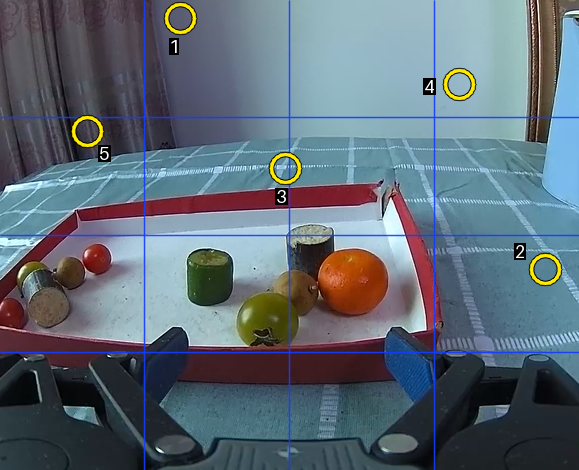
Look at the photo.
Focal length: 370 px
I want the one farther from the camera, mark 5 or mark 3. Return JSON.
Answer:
{"result": "mark 5"}
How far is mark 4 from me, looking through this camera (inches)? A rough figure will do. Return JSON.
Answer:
{"result_in": 36}
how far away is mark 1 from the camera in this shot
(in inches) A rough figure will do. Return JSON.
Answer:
{"result_in": 45}
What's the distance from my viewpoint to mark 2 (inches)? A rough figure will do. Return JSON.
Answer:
{"result_in": 10}
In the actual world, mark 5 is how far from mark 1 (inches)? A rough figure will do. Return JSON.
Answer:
{"result_in": 20}
